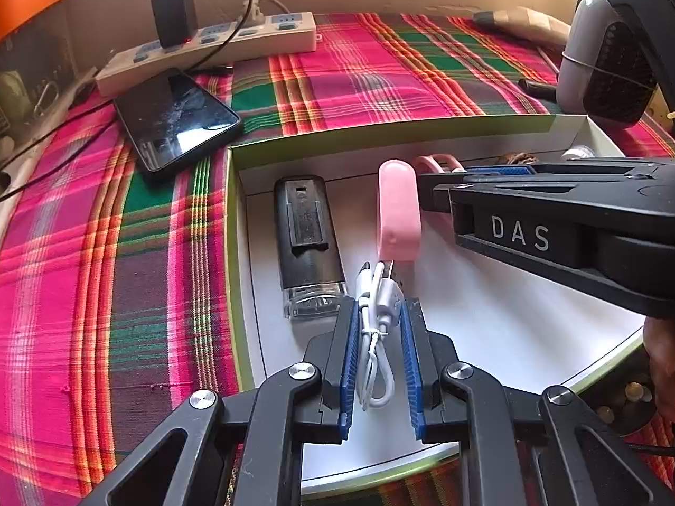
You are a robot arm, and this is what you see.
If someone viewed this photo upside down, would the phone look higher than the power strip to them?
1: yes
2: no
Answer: 1
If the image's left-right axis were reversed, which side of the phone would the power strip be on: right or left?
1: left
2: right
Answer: 1
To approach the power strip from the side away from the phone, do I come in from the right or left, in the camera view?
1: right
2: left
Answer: 1
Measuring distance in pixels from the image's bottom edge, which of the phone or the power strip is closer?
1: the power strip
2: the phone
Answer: 2
